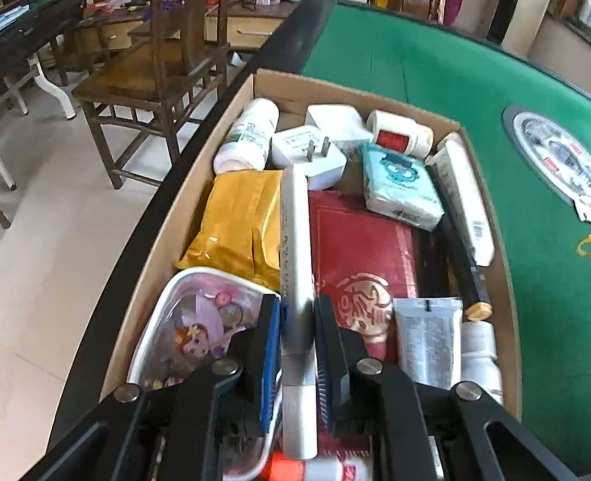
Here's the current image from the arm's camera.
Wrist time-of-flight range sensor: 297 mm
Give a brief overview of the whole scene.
A gripper with black fingers holds a long, slim white and silver object above an open box filled with assorted small items. The contents include bottles, packets, a dark red item with a gold emblem and a clear container of trinkets. The box rests on a green surface with a dark edge, and wooden furniture stands on a pale floor behind it.

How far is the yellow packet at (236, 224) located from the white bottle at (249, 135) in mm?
approx 71 millimeters

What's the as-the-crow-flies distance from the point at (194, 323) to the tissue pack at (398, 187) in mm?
Around 149 millimeters.

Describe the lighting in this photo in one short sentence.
The scene is evenly and brightly lit, so most objects are easy to see.

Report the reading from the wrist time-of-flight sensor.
297 mm

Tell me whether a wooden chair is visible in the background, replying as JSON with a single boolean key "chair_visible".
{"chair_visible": true}

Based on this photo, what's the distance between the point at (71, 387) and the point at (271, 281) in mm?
Estimated: 144 millimeters.

